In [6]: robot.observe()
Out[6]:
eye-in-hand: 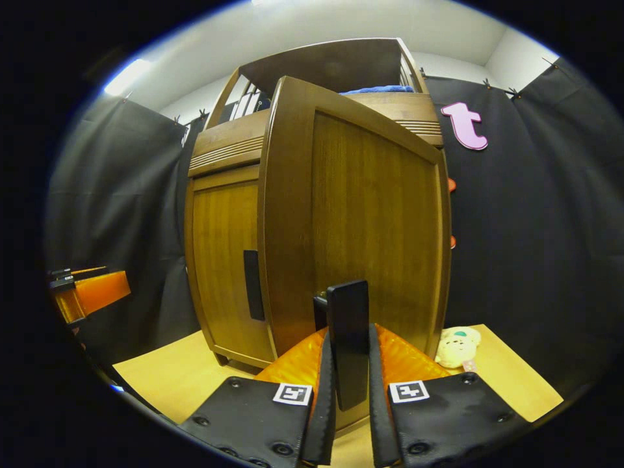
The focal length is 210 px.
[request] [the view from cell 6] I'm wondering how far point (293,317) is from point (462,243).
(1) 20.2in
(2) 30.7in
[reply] (2) 30.7in
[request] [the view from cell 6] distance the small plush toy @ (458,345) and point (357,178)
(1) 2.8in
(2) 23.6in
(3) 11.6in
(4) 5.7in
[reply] (2) 23.6in
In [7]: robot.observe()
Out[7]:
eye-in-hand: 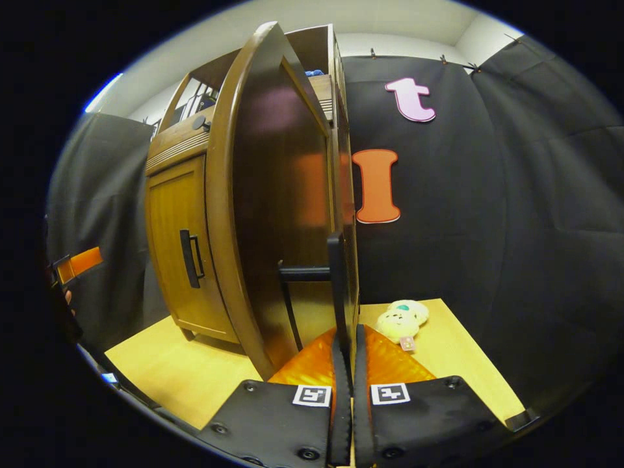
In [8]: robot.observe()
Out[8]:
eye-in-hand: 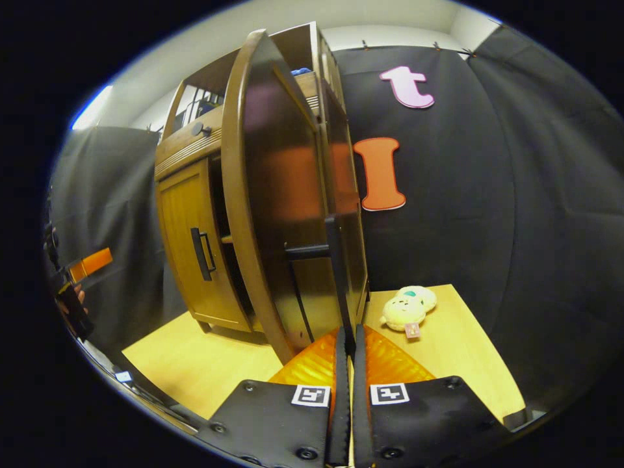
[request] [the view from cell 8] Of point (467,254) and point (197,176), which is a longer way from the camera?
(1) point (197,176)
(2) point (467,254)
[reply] (2) point (467,254)
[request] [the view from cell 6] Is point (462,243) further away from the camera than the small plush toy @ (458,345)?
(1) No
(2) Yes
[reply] (2) Yes
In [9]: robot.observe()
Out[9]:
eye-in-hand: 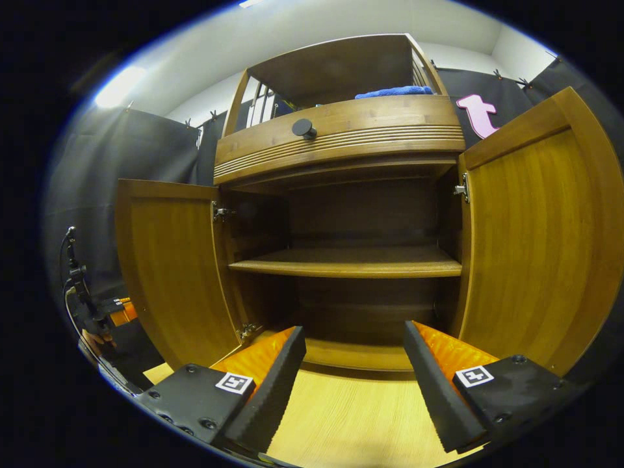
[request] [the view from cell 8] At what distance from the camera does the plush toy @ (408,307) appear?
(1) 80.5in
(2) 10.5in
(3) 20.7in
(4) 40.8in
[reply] (3) 20.7in
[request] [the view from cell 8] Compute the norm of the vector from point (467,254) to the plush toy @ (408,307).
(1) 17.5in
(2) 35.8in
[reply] (1) 17.5in
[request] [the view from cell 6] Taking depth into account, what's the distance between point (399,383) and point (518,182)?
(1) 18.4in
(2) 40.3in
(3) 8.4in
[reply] (2) 40.3in
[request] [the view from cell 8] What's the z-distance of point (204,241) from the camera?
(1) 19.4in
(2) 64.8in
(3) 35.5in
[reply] (1) 19.4in
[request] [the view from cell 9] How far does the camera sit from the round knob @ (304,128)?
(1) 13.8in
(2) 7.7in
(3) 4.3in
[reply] (1) 13.8in
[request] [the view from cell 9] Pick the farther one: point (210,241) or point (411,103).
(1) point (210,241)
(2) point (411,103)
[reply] (1) point (210,241)
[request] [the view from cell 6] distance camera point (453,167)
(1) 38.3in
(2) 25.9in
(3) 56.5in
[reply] (2) 25.9in
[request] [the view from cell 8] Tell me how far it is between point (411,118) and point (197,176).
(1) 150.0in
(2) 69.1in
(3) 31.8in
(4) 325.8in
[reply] (3) 31.8in
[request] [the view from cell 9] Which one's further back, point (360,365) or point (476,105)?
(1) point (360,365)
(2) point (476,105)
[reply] (2) point (476,105)
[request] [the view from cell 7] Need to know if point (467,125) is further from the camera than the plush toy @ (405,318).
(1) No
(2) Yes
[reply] (2) Yes
